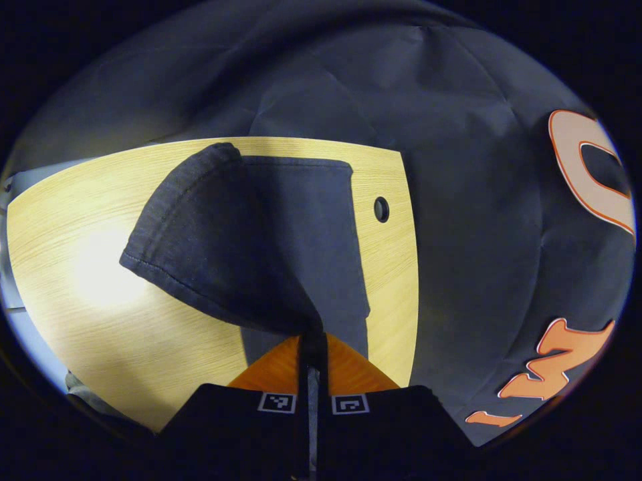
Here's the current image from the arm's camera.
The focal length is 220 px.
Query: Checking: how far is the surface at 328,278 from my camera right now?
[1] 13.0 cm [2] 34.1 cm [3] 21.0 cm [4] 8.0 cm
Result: 2
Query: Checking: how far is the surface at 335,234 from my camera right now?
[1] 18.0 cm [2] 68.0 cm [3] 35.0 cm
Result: 3
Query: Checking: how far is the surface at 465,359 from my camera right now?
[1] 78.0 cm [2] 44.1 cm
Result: 2
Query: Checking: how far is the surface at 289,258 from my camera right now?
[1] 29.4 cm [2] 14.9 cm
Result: 1
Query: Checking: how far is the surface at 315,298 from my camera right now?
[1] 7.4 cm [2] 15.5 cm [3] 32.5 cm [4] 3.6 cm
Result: 3
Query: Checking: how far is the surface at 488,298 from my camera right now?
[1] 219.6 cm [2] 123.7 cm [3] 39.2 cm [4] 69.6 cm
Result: 3
